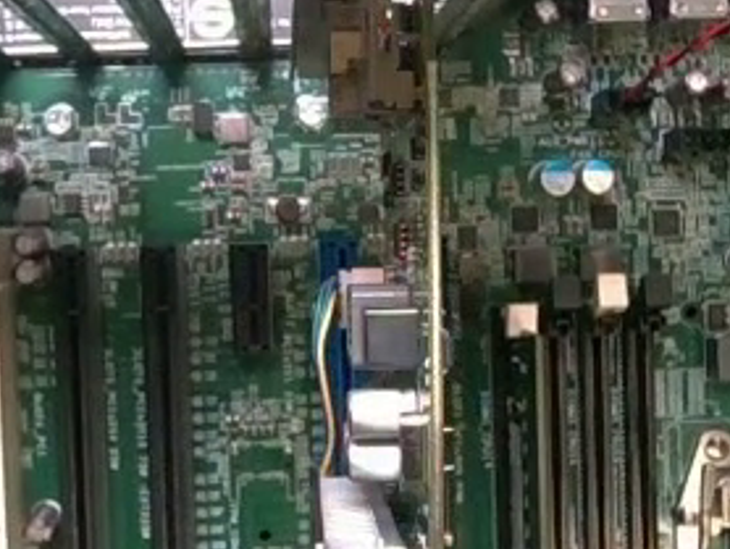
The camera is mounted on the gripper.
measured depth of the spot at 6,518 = 22.8 cm
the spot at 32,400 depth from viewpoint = 23.9 cm
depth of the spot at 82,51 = 22.7 cm
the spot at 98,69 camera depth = 23.9 cm
